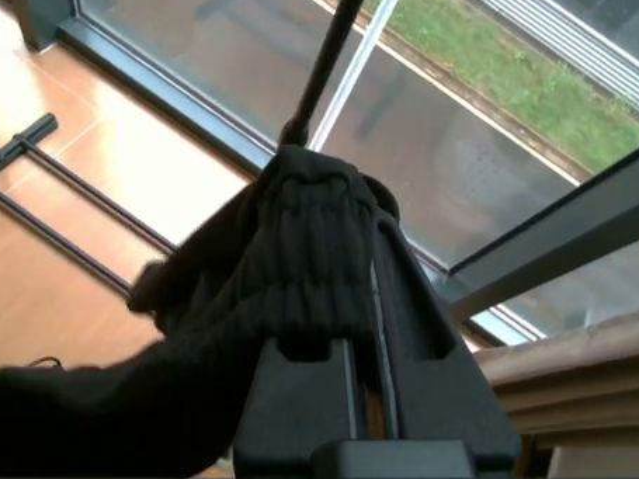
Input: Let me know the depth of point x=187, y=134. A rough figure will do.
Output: 1381 mm from the camera.
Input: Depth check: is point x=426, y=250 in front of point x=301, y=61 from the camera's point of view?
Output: nope
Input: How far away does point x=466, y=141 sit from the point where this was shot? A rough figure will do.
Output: The depth is 1050 mm.
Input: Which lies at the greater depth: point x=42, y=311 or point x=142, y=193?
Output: That would be point x=142, y=193.
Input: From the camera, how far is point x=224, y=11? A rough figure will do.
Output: It's roughly 1113 mm from the lens.
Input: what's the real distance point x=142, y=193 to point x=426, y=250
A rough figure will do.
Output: About 860 mm, straight-line.
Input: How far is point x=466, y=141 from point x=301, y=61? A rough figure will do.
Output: Roughly 444 mm in a straight line.
